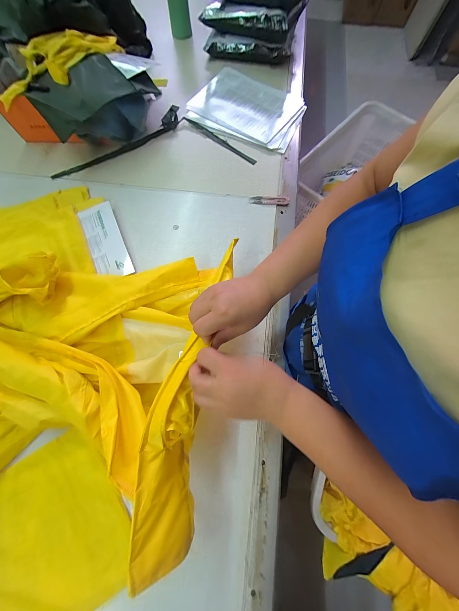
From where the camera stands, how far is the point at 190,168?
648 mm

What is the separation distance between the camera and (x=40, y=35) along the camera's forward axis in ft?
1.840

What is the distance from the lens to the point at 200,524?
0.395m

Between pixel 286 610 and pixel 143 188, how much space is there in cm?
189.2

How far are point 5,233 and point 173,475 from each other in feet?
2.199

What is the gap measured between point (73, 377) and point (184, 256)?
33.0 cm

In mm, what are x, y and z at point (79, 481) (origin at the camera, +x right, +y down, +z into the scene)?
(-273, 321, 413)

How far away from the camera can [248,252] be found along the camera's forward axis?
54.9 cm

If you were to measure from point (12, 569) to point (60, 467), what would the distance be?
16.0 cm

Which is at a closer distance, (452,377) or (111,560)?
(452,377)

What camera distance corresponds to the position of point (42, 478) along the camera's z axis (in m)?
0.416

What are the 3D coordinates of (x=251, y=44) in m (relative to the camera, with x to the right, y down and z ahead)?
(0.076, -0.922, 0.803)

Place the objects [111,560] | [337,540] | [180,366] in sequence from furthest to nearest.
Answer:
1. [337,540]
2. [111,560]
3. [180,366]

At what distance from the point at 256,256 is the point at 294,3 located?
94.6 centimetres

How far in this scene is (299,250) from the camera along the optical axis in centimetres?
31.8

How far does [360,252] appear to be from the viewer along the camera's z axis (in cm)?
18.2

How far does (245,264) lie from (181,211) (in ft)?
0.728

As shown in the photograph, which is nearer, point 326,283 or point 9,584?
point 326,283

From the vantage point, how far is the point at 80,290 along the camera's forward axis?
47.3 cm

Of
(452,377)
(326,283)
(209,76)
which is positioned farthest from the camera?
(209,76)

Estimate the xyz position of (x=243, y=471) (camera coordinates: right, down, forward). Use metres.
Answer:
(0.025, 0.308, 0.421)

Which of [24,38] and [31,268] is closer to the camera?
[31,268]

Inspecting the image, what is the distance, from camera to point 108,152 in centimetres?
67.1
